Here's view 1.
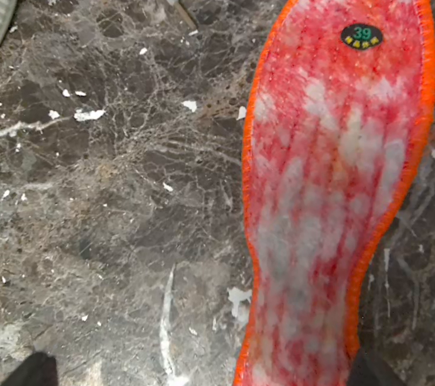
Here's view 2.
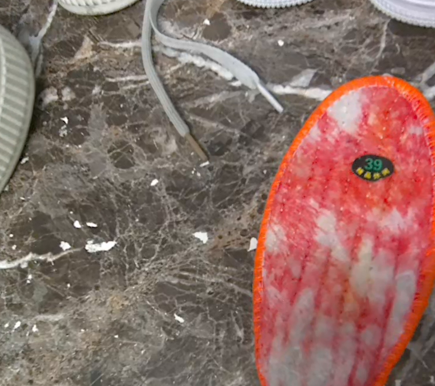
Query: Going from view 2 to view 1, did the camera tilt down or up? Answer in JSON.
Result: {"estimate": "down"}
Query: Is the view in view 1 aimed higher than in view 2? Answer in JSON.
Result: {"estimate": "no"}
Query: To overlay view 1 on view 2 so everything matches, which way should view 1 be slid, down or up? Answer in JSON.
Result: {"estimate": "down"}
